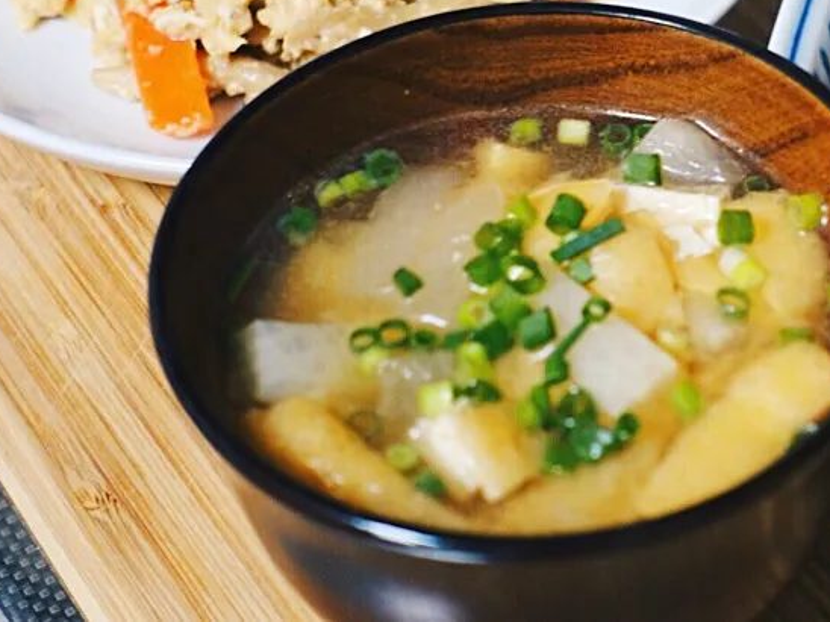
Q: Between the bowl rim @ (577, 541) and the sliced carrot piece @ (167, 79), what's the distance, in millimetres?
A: Somewhere around 184 millimetres.
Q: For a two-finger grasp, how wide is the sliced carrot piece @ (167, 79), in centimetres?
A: Best guess: 1.3 centimetres.
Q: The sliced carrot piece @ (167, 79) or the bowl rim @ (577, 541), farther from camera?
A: It's the sliced carrot piece.
